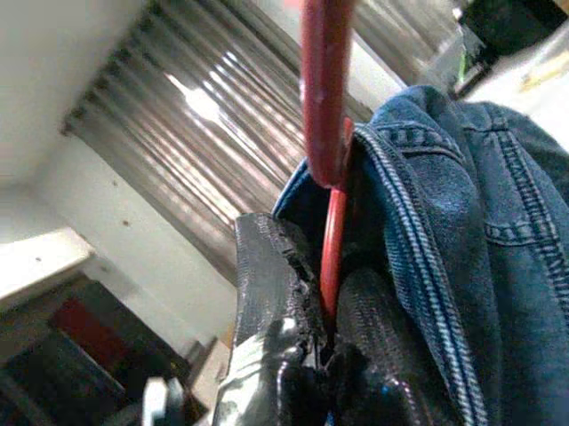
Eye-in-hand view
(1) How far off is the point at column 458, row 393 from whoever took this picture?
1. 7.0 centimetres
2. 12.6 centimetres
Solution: 1
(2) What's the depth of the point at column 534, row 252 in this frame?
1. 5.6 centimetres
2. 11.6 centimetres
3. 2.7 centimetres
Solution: 2
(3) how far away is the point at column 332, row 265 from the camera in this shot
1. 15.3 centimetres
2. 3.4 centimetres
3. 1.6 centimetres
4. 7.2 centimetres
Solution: 4
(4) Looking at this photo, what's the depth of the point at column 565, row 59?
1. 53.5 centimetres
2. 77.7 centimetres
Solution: 2
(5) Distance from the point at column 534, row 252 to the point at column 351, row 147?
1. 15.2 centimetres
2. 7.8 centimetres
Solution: 2
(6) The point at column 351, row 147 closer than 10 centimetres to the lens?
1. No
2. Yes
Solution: 2
